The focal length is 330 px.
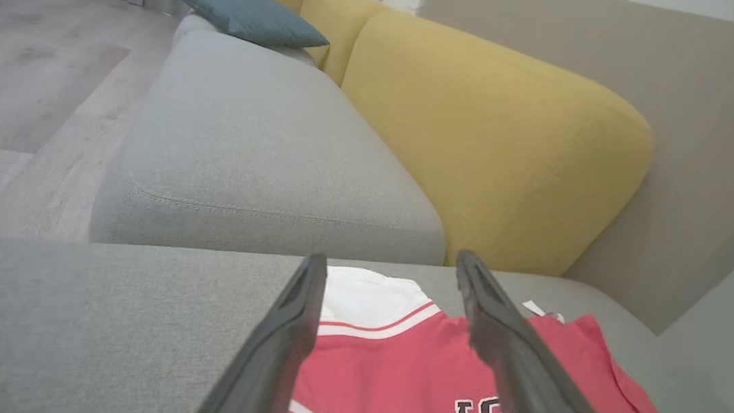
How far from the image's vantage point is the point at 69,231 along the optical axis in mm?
727

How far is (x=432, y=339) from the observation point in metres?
0.298

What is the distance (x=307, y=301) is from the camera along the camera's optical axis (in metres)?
0.084

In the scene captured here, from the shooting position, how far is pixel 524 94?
24.34 inches

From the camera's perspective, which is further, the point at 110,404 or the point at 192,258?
the point at 192,258

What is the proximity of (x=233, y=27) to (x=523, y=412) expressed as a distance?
59.43 inches

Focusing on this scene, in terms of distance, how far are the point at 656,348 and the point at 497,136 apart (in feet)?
1.479

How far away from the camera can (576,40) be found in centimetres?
86.7

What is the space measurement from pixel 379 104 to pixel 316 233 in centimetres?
71.5

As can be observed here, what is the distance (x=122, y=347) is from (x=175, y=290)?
0.061 meters

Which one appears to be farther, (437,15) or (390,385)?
(437,15)

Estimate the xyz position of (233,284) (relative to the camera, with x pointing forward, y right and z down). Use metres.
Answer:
(0.295, -0.117, 0.069)

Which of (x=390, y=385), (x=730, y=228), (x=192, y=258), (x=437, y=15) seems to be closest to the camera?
(x=390, y=385)

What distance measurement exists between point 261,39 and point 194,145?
1040 millimetres

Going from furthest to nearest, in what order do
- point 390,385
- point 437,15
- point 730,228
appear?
point 437,15
point 730,228
point 390,385

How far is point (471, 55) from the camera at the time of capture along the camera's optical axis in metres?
0.792

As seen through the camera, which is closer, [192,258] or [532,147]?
[192,258]

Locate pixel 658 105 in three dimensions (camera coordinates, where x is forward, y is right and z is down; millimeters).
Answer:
(669, 621, -219)

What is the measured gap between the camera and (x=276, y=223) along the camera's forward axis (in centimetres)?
48.5

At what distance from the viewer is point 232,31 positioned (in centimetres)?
129.2

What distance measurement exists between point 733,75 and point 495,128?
1.468 ft

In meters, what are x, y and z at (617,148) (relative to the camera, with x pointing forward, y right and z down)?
(0.554, 0.437, -0.103)

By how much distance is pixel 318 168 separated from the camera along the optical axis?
0.583 m
